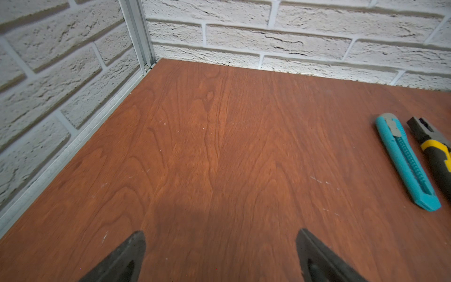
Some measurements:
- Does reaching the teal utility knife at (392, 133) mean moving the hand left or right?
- right
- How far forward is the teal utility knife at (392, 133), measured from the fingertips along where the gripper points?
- 0.154 metres
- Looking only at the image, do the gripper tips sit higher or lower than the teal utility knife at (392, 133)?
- lower
